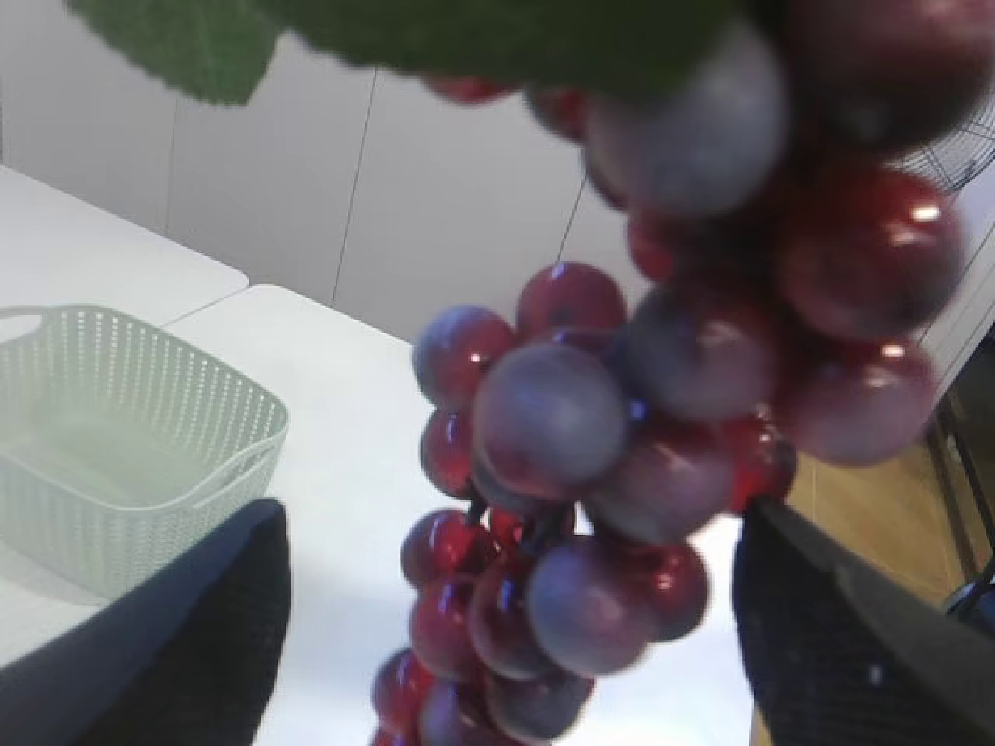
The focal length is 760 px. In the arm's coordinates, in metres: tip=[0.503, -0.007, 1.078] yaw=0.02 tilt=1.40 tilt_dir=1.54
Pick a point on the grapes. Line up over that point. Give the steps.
Grapes: pixel (591, 451)
Where the gripper would land: (512, 549)
Error right in the image ≈ 0.000 m
Error up in the image ≈ -0.014 m, after correcting for the viewing angle (in raw pixels, the point is above the landing spot)
Image right, in the arm's axes = (cos(yaw), sin(yaw)) = (cos(0.02), sin(0.02)) = (1.000, 0.020)
Image up, in the arm's axes = (-sin(yaw), cos(yaw)) = (-0.020, 1.000)
Move = error right * image right + error up * image up = 0.000 * (1.000, 0.020) + (-0.014) * (-0.020, 1.000) = (0.000, -0.014) m
Target = tip + move = (0.503, -0.007) + (0.000, -0.014) = (0.503, -0.021) m
Distance to move = sqrt(0.000^2 + (-0.014)^2) = 0.014 m
Lined up already (within 0.02 m)? 0.014 < 0.02, so yes
